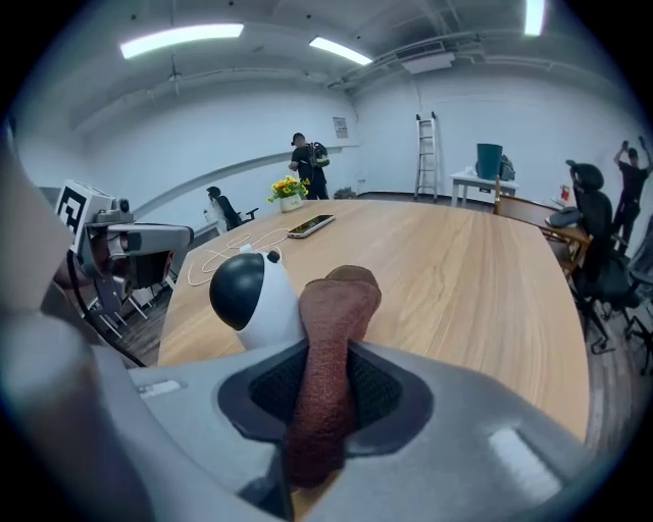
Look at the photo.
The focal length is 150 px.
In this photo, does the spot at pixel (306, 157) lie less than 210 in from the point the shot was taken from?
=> yes
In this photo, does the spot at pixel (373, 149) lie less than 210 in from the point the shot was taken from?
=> yes
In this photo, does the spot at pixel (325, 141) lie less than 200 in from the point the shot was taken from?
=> yes
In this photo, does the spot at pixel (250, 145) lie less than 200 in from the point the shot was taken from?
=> yes
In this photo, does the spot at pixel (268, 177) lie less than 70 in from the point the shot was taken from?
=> no
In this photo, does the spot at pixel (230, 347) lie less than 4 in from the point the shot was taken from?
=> no
